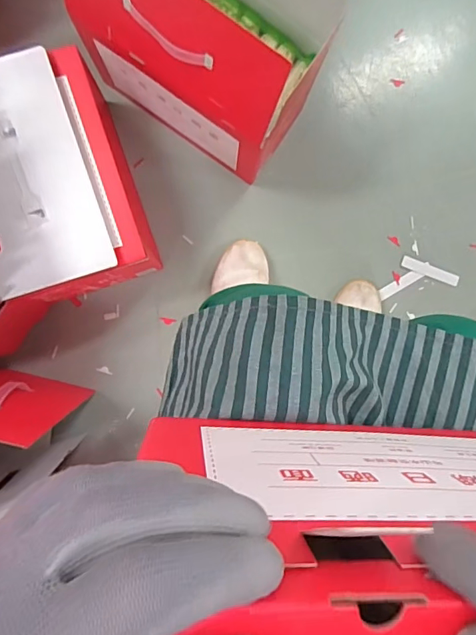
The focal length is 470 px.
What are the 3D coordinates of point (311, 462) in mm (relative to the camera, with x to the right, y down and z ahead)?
(40, 77, 245)

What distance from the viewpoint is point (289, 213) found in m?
0.854

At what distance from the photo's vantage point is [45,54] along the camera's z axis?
26.27 inches

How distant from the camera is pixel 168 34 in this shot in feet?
1.880

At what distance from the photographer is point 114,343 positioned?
0.864 metres

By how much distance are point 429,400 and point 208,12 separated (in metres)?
0.454

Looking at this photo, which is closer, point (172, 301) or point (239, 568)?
point (239, 568)

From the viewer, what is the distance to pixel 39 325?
854mm

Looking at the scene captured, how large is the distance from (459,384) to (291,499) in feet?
0.794

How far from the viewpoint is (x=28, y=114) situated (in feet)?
2.204

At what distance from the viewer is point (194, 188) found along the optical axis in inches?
33.90

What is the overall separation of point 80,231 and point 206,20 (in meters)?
0.307

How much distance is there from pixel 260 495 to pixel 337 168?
0.761 meters

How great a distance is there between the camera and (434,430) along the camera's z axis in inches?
14.47

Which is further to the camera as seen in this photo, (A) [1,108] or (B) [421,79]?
(B) [421,79]

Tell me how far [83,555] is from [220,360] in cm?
23.8

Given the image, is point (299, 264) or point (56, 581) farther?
point (299, 264)

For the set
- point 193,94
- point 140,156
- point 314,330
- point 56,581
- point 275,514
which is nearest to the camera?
point 56,581

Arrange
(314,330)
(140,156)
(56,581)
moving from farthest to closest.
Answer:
(140,156) > (314,330) > (56,581)

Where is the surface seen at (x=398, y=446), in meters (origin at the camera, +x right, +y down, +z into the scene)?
(0.103, 0.082, 0.288)

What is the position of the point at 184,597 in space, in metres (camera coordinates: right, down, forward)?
(-0.012, 0.066, 0.110)

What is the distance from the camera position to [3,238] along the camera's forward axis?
0.678m

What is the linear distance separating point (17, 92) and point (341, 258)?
554 millimetres
